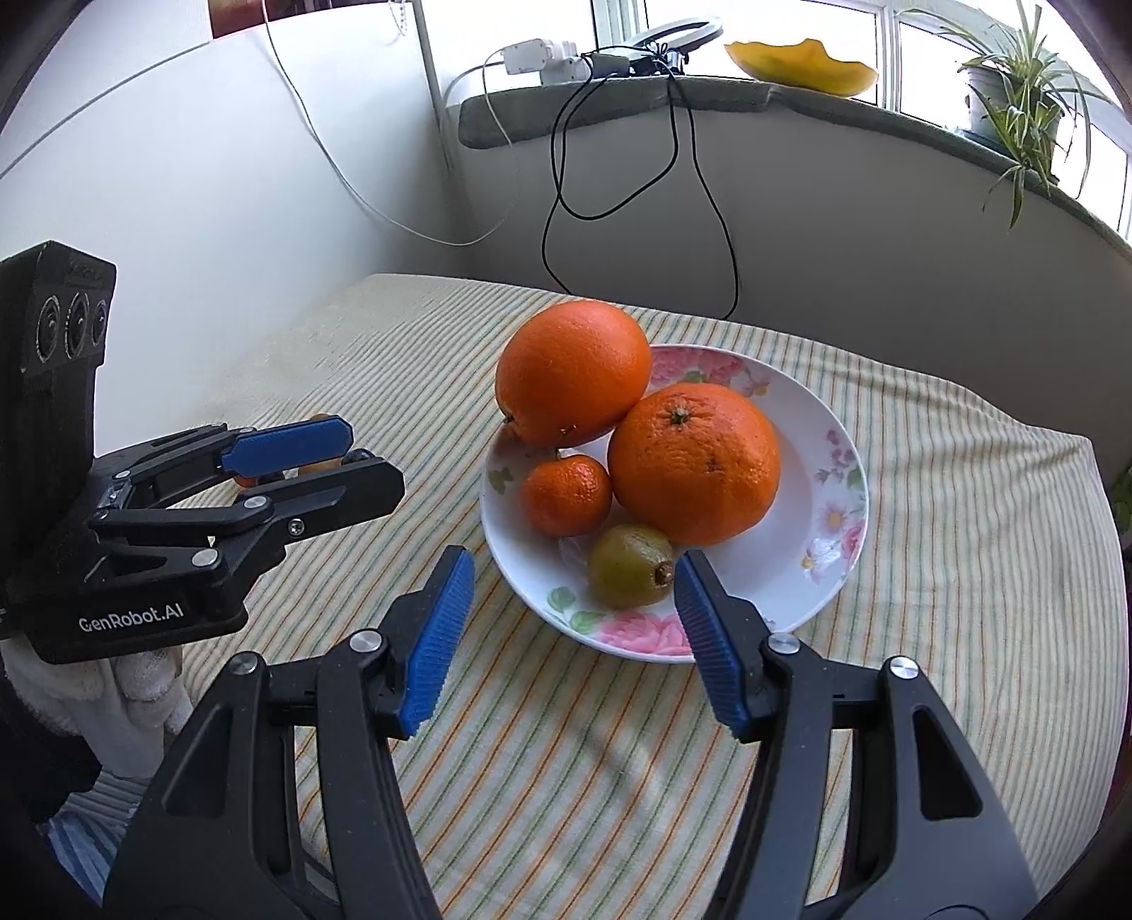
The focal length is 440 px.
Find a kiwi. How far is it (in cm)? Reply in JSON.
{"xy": [630, 570], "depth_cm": 14.6}
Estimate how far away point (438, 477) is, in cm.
24.0
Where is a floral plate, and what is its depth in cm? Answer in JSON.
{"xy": [799, 554], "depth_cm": 15.8}
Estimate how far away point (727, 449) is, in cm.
15.0
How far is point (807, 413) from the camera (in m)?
0.20
